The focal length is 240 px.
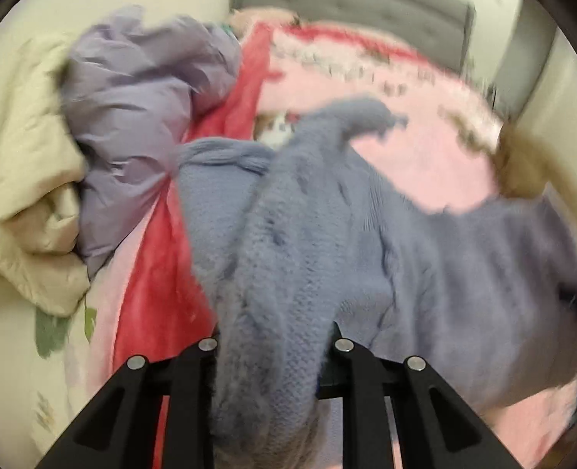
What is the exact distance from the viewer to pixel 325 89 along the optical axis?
48.6 cm

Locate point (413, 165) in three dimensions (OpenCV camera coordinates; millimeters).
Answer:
(226, -127, 376)

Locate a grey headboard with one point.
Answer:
(359,7)

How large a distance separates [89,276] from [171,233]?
13.8cm

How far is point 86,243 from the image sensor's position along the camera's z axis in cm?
21.9

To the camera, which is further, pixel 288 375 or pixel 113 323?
pixel 113 323

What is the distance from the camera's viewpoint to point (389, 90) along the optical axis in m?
0.54

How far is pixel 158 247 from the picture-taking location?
0.25 metres

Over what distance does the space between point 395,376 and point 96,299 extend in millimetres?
323

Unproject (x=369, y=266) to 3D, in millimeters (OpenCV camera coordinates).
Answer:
(55, 21, 155)

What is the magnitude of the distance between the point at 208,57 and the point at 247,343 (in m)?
0.36

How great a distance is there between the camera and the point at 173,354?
197 millimetres

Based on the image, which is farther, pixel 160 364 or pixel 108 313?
pixel 108 313

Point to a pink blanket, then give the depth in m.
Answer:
(417, 158), 0.388 m

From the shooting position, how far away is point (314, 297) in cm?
8.0

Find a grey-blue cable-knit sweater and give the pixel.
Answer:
(417,262)

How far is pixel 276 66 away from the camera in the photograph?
1.774ft

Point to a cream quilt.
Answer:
(16, 169)

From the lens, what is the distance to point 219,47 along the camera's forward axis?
0.26m

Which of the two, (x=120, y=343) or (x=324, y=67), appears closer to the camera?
(x=120, y=343)

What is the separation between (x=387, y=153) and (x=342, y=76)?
34.1 centimetres

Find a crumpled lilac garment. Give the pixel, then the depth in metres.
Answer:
[136, 112], 0.201 metres
